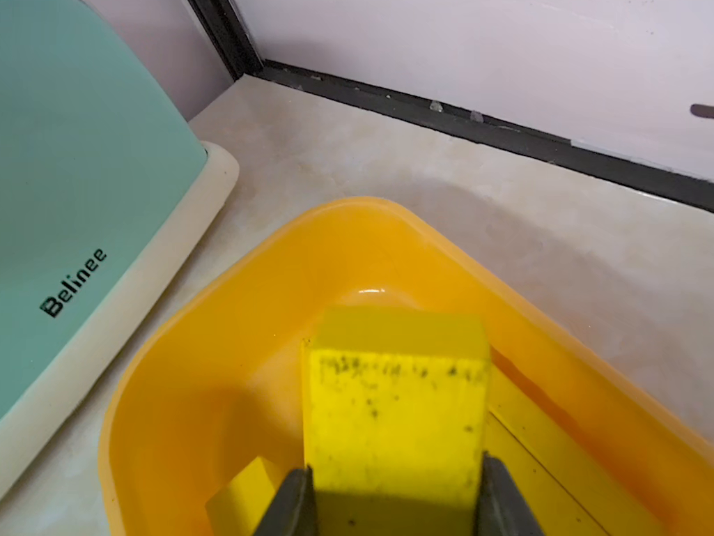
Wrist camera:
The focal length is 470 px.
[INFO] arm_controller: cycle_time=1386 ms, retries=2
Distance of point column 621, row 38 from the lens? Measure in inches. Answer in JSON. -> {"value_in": 10.0}
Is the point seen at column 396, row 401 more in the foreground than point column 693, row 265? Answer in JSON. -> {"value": true}
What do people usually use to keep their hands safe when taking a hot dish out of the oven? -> Oven gloves
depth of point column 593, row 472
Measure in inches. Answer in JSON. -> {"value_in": 6.7}
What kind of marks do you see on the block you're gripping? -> It has small dark specks and smudges scattered over it.
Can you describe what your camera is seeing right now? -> My gripper is holding a yellow block over an orange tub with more yellow pieces in it, next to a teal and off-white object on a pale surface.
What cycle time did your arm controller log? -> 1386 ms
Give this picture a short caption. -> Yellow block held above an orange tub
